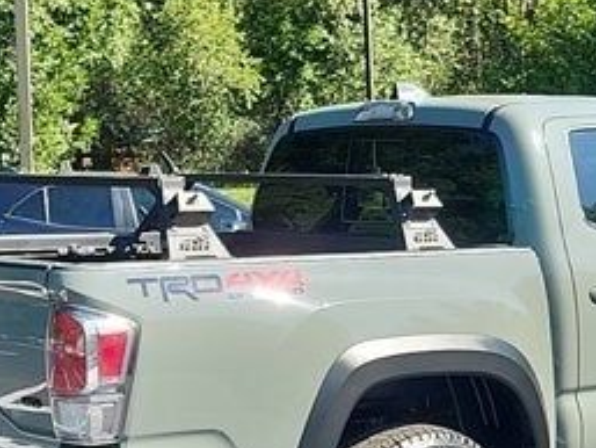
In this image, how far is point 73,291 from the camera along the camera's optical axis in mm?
4022

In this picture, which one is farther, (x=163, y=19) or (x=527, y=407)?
(x=163, y=19)

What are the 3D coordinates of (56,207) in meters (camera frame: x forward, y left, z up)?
(11.50, 1.87, 0.12)

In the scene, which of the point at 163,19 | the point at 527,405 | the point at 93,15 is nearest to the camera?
the point at 527,405

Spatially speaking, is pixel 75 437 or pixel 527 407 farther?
pixel 527 407

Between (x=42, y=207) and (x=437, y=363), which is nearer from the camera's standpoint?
(x=437, y=363)

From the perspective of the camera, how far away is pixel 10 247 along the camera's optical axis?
642 cm

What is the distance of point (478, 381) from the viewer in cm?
484

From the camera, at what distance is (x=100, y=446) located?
405cm

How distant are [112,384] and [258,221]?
6.37 ft

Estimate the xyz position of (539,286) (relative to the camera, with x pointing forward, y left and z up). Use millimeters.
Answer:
(4869, -818, -212)

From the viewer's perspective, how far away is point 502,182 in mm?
5087

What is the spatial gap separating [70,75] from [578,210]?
16853 millimetres

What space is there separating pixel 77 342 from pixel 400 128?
2009 mm

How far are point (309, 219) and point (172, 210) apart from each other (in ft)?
4.50

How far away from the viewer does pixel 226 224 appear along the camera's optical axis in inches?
414

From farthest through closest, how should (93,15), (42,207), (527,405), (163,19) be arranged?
(163,19) > (93,15) > (42,207) > (527,405)

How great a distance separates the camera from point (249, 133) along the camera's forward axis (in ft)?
109

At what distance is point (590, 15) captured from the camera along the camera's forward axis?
123 ft

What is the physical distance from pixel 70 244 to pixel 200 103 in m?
23.7

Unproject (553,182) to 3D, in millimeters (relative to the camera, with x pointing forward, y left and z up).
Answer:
(5037, -893, 147)

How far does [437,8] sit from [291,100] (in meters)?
6.16

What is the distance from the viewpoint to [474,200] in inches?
205
